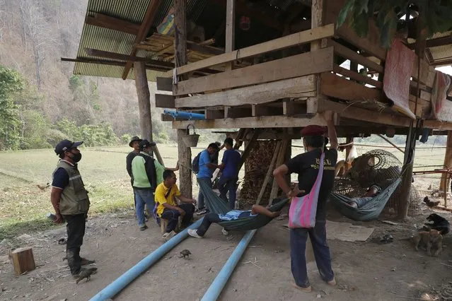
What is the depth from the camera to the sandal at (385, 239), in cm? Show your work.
Edges: (378, 240), (393, 237)
True size parallel to the image plane ≈ 20.4 cm
Size in the image = √((393 − 378)² + (240 − 237)²) = 15 px
Focal length ≈ 290 px
Depth = focal length × true size / size in the image = 290 × 20.4 / 15 = 394.4 cm
